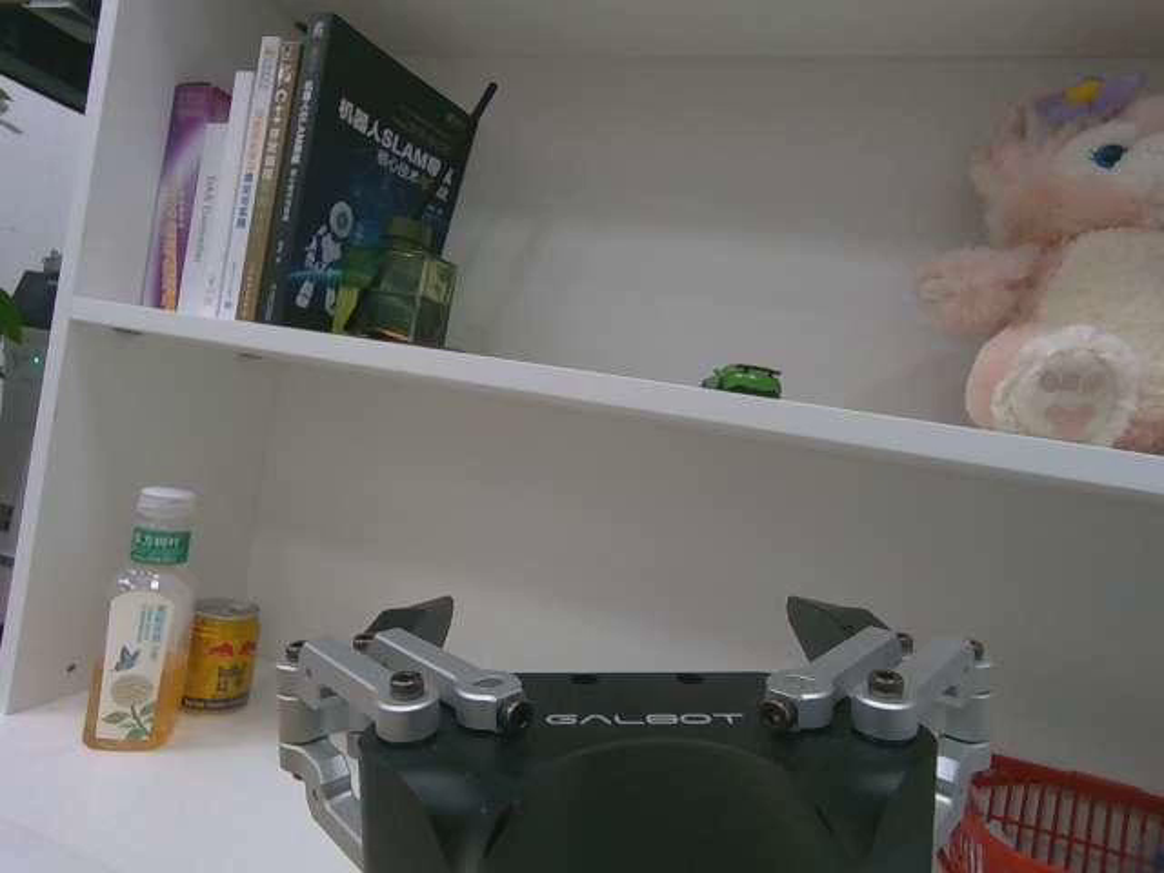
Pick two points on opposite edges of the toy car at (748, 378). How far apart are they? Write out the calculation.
Real span ≈ 4.7 cm
Edges: (711, 373), (781, 384)
Apparent span = √((781 - 711)² + (384 - 373)²) = 71 px
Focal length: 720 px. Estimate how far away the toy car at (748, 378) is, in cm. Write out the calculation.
Distance = focal length · real span / apparent span = 720 · 4.7 / 71 = 47.7 cm
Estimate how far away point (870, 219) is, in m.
0.61
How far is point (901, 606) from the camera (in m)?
0.59
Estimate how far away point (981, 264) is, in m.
0.46
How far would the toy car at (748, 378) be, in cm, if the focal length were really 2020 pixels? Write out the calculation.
Distance = focal length · real span / apparent span = 2020 · 4.7 / 71 = 133.7 cm
